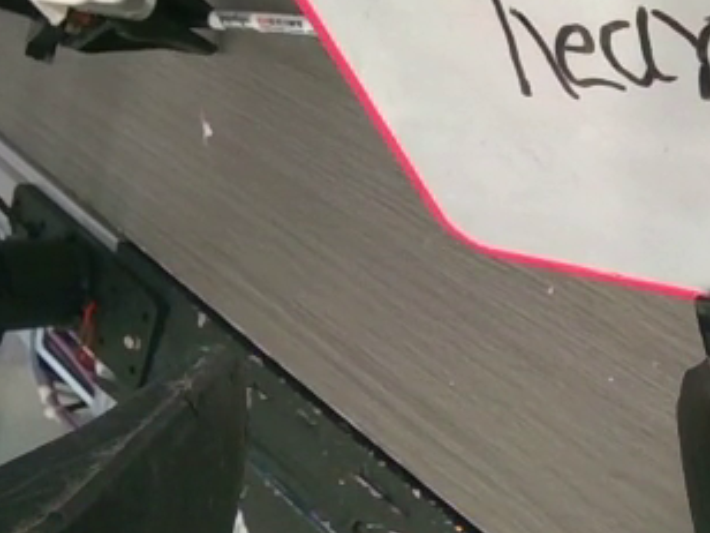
In camera coordinates, the point at 303,439 has a depth of 58.3 cm.
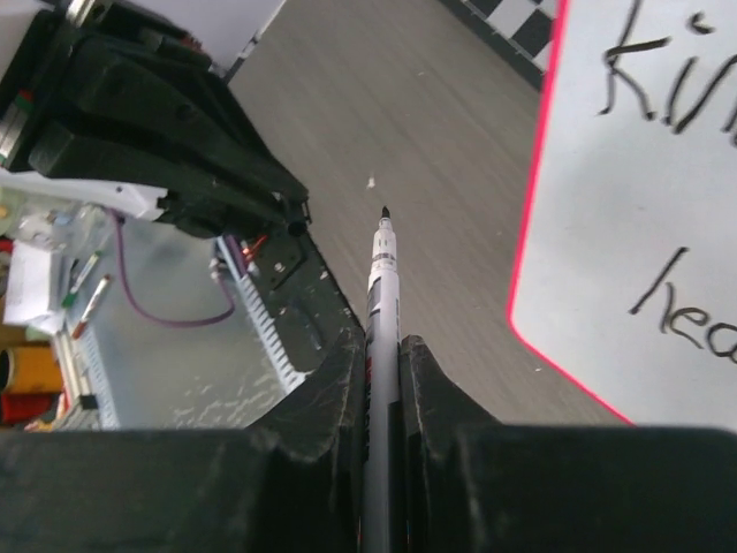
In camera coordinates, the point at 256,308 has a depth of 63.9 cm.
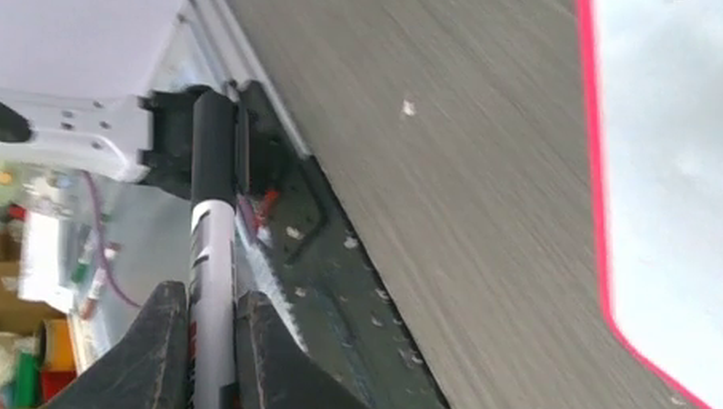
In camera coordinates, the point at 104,155 has a depth of 51.9 cm.
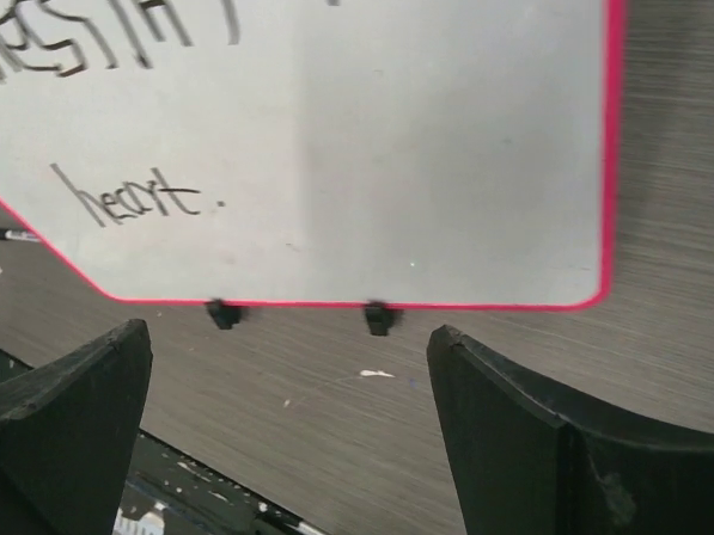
In camera coordinates, the point at 242,16 has a depth of 21.7 cm.
